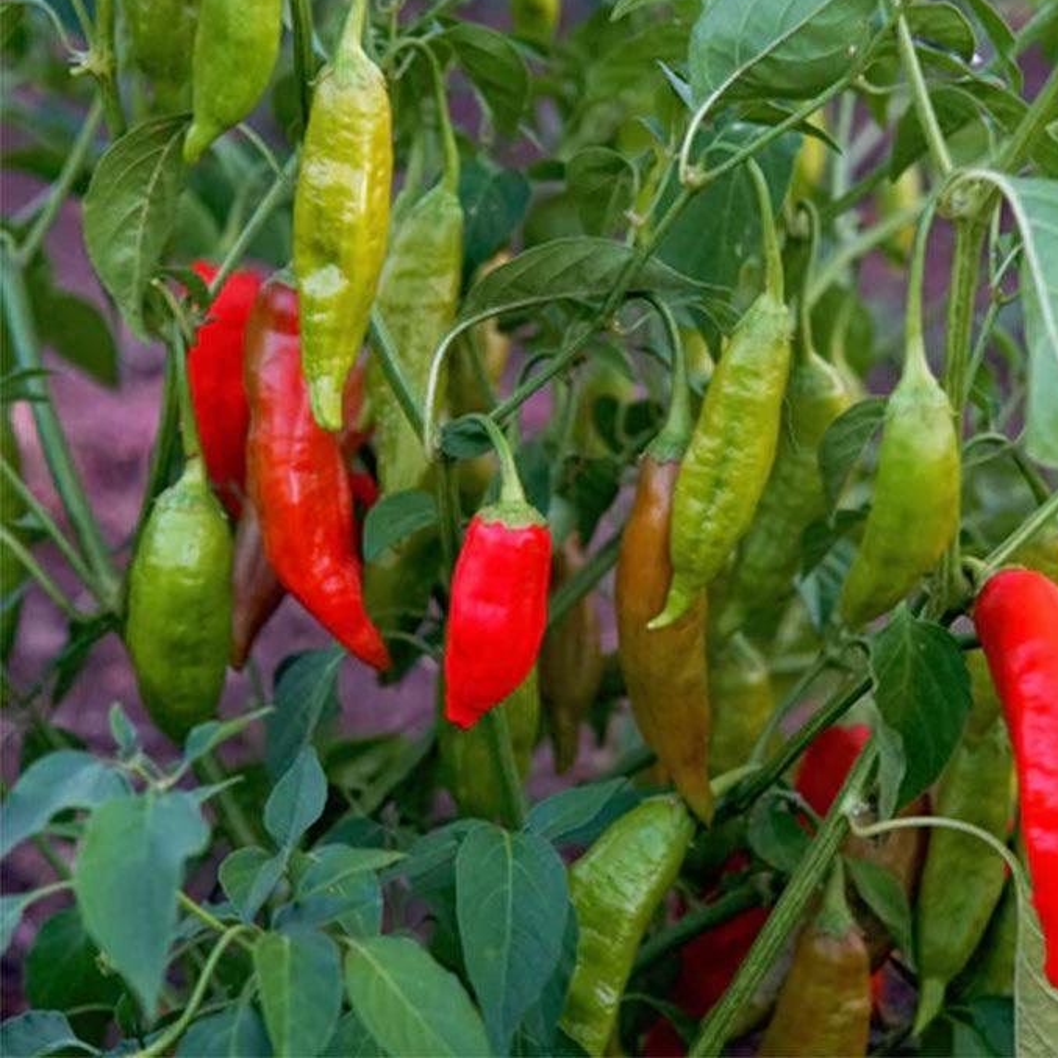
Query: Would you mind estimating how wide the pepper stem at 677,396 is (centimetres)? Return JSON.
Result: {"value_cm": 0.6}
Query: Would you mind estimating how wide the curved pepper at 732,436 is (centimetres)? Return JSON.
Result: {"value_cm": 2.3}
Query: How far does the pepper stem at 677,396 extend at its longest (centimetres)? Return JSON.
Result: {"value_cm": 4.5}
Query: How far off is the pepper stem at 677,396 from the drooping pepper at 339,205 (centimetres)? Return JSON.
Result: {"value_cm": 12.7}
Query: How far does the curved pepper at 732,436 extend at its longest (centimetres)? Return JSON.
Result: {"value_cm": 12.2}
